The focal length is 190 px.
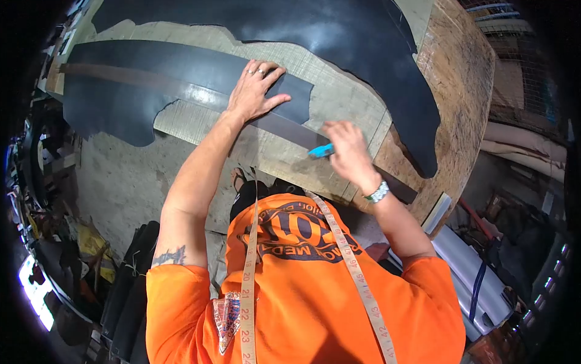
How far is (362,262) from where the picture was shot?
9.00 inches

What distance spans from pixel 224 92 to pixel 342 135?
0.30 metres

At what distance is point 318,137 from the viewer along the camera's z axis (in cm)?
45.9

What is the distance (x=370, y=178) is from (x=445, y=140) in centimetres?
48.1

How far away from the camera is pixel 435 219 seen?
0.59 metres

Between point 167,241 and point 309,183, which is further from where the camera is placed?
point 309,183

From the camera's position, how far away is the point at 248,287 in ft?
0.60

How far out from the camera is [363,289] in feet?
0.59

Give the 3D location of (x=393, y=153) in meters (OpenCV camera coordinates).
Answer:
(0.317, -0.090, 0.513)

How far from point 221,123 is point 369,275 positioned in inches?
14.35

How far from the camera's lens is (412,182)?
0.55m

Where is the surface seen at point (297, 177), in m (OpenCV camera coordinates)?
(0.017, -0.012, 0.491)

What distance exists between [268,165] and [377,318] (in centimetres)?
40.7

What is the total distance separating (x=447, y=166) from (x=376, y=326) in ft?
2.36

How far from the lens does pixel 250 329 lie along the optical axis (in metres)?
0.14

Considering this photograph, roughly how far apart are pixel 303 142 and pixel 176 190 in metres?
0.31

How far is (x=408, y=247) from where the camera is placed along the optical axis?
301mm

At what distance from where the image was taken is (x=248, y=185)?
1380mm

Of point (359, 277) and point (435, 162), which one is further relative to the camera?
point (435, 162)

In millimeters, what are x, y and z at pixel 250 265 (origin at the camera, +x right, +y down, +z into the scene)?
(-50, 105, 216)
